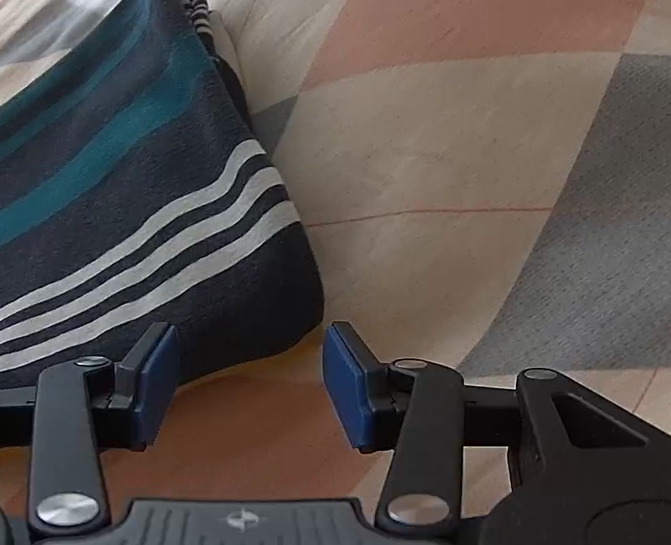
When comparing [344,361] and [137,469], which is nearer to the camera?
[344,361]

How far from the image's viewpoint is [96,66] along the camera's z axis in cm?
28.2

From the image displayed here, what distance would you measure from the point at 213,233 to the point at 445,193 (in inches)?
3.16

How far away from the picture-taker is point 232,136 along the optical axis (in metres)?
0.210

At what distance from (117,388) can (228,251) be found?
0.325 feet

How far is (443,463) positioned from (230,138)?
0.165 m

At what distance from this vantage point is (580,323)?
0.170 meters

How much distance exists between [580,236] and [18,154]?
10.94 inches

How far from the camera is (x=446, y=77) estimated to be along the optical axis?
0.209m

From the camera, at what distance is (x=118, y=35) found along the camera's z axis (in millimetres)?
279

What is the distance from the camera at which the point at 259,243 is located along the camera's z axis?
0.186 metres

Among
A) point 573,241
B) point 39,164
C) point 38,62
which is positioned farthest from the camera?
point 38,62

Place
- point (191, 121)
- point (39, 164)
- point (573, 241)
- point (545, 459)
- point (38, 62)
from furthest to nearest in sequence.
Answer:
point (38, 62), point (39, 164), point (191, 121), point (573, 241), point (545, 459)

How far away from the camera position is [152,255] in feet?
0.684

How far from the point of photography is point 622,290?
0.553 feet

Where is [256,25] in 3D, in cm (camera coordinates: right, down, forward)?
(-3.5, -11.5, 25.6)

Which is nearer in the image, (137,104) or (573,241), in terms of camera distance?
(573,241)

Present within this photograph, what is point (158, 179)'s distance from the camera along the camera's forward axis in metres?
0.222

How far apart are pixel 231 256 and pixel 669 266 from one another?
14.2 centimetres

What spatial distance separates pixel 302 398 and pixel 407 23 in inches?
5.90

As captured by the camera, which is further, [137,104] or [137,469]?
[137,104]

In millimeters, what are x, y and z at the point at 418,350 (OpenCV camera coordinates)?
(27, 25, 187)

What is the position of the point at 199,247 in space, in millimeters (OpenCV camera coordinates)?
(-47, -8, 199)
